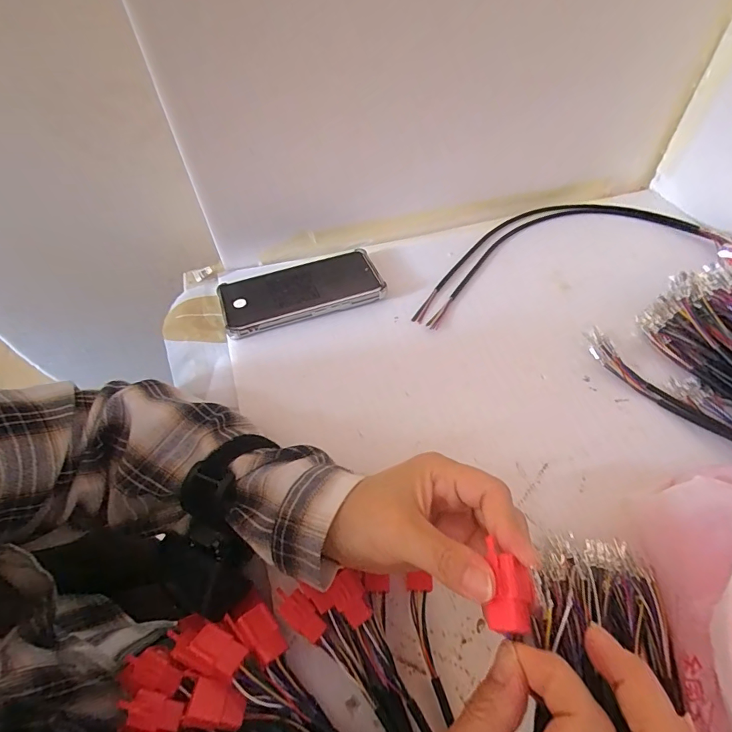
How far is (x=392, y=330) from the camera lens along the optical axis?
423 mm

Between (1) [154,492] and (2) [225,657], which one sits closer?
(2) [225,657]

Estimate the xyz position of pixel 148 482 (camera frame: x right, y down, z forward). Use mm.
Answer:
(-139, 74, 278)

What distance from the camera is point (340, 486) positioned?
24.9cm

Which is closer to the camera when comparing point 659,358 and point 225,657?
point 225,657

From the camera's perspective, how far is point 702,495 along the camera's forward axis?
265 millimetres

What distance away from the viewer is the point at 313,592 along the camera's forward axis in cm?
27.3

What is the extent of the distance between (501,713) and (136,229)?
24.24 inches

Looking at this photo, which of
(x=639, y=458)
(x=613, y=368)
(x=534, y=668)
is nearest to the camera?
(x=534, y=668)

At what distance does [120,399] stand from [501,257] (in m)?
0.401

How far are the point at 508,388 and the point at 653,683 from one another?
0.815 feet

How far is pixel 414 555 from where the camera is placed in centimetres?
21.2

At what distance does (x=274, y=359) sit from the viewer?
406 mm

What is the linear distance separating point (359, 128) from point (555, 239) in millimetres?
275

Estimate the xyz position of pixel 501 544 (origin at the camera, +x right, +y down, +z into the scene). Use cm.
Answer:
(6.3, 8.3, 20.1)

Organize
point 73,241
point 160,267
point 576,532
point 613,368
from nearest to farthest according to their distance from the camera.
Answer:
point 576,532 < point 613,368 < point 73,241 < point 160,267

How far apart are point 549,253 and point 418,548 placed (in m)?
0.400

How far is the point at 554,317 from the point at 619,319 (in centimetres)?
6.6

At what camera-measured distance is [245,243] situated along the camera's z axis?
474 millimetres

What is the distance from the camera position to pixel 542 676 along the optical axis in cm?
16.7

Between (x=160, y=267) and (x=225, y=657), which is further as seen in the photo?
(x=160, y=267)

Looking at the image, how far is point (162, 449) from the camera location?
0.299m

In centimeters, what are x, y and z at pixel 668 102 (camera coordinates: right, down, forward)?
(33.5, -29.2, 48.0)
